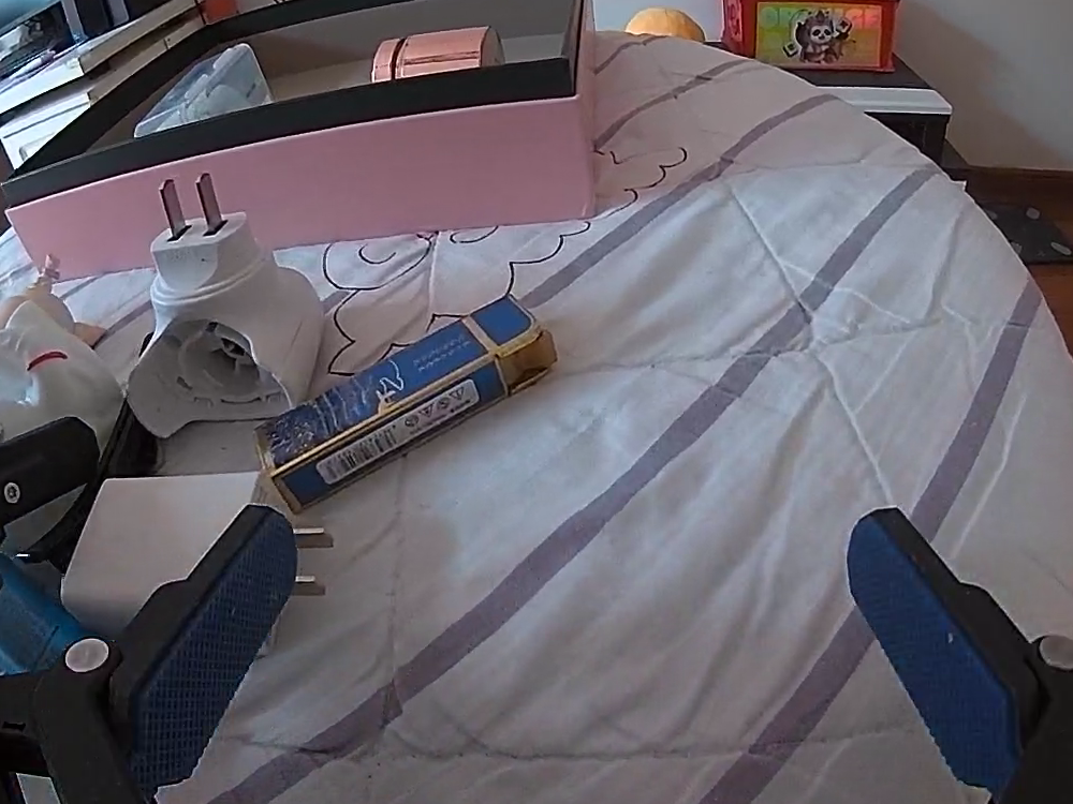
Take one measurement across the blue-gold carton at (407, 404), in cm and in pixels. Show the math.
Physical size ~ 2.4 cm
Endpoints: (382, 358), (427, 439)
Size in pixels = sqrt((427 - 382)**2 + (439 - 358)**2) = 93 px
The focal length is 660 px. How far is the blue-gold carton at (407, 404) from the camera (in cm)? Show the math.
Distance from the camera = focal length * physical size / size in pixels = 660 * 2.4 / 93 = 17.0 cm
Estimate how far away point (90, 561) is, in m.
0.116
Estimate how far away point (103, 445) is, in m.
0.158
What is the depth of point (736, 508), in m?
0.134
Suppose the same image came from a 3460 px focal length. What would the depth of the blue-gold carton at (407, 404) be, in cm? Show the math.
Distance from the camera = focal length * physical size / size in pixels = 3460 * 2.4 / 93 = 89.3 cm
